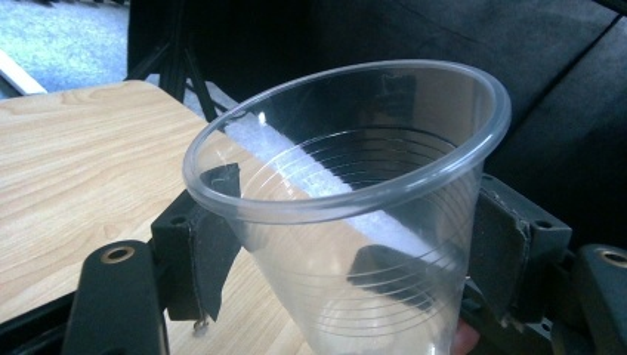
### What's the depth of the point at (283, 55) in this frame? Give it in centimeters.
121.8 centimeters.

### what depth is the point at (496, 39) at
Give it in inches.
33.8 inches.

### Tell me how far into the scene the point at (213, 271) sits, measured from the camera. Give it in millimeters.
83 millimeters.

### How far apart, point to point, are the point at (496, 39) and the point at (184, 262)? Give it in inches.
40.4 inches.

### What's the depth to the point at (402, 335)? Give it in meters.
0.083 meters.

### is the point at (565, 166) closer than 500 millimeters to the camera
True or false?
False.

